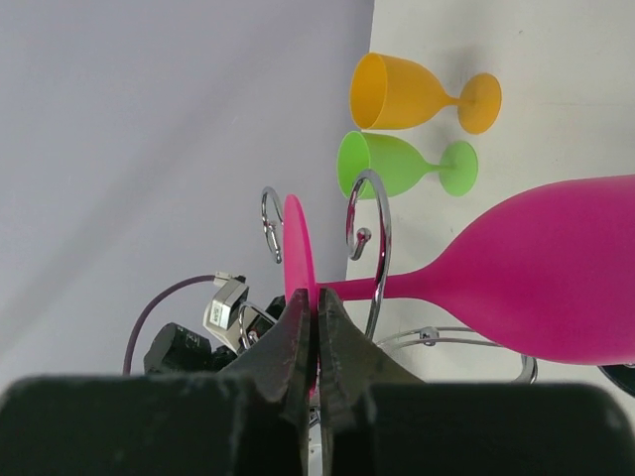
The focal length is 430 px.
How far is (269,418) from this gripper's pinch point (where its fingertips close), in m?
0.106

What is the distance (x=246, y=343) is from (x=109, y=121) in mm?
444

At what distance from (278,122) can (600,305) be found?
0.705 meters

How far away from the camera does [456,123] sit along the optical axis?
59.1 centimetres

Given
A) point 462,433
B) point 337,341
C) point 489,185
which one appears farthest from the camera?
point 489,185

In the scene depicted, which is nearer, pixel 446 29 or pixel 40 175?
pixel 446 29

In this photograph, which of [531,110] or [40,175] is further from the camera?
[40,175]

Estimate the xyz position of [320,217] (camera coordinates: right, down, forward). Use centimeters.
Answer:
(0.8, -4.2, 88.3)

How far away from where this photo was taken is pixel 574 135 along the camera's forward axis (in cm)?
43.2

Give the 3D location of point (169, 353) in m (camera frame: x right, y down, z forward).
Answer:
(-0.170, 0.133, 0.490)

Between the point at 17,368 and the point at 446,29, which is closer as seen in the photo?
the point at 446,29

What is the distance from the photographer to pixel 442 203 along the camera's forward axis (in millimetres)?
627

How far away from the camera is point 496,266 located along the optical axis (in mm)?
154

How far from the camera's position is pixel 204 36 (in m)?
0.695

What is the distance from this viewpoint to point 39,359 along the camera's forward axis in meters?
0.757

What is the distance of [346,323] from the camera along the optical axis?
0.105m

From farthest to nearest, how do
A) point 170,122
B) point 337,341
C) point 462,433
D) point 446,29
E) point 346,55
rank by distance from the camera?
point 346,55 > point 170,122 > point 446,29 > point 337,341 > point 462,433

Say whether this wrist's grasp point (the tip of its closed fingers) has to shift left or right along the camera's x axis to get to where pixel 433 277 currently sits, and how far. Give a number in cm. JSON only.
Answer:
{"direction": "right", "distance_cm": 4.5}

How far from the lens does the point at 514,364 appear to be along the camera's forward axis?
51.2 cm

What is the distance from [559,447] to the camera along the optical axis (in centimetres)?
2.9

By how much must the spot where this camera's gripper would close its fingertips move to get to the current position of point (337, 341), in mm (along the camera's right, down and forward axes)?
(4, 4, -56)

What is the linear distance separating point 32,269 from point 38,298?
5.5 centimetres

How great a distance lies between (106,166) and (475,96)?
572 millimetres

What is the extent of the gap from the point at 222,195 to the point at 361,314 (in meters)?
0.363

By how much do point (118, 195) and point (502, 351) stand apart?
0.634 meters

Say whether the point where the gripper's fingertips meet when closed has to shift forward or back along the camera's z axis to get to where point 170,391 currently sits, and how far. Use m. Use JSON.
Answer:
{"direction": "back", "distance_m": 0.117}

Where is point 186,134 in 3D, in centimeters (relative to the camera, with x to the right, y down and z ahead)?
(-22.4, -17.6, 73.1)
